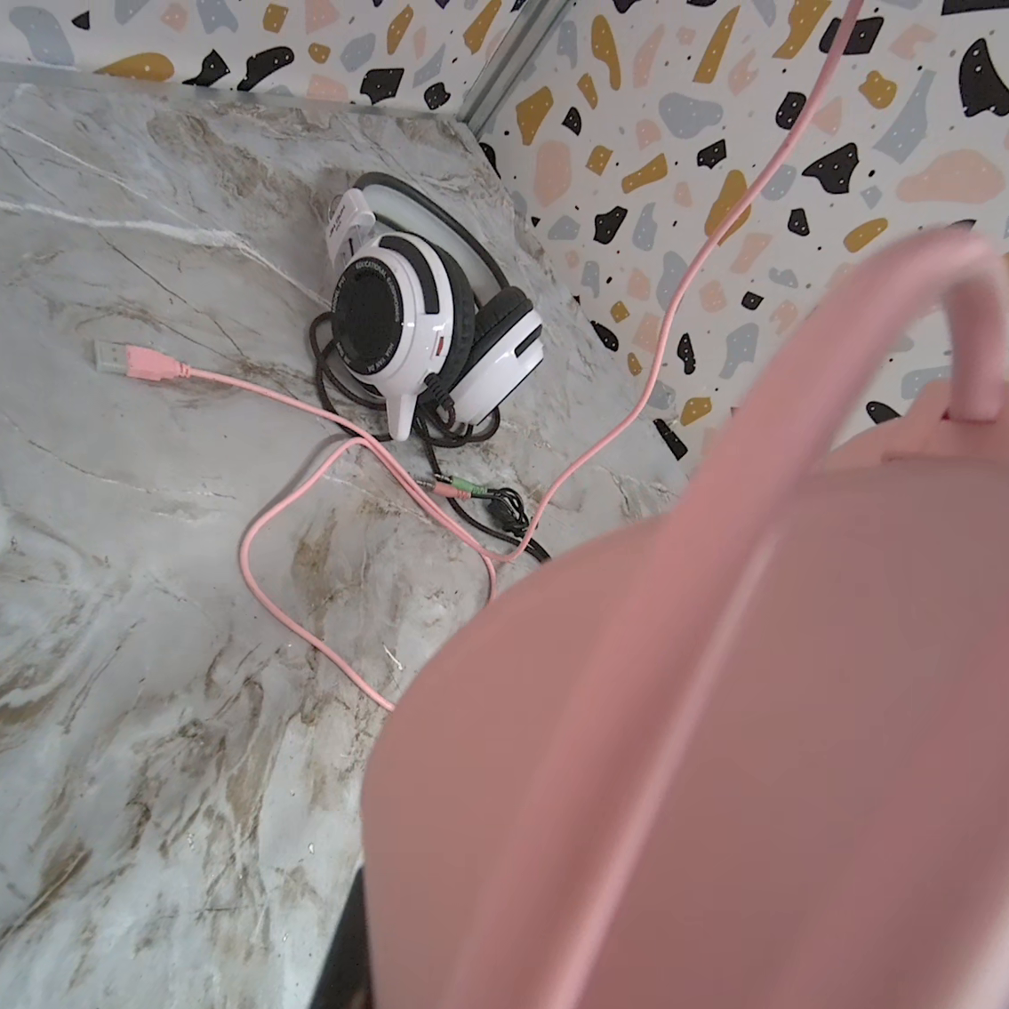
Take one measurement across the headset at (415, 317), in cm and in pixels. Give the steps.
Physical size ≈ 17.9 cm
Edges: (331, 219), (496, 410)
Size in the image = √((496 - 331)² + (410 - 219)²) = 252 px
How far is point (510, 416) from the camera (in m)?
0.53
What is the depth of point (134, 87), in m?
0.42
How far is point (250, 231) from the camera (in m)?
0.43
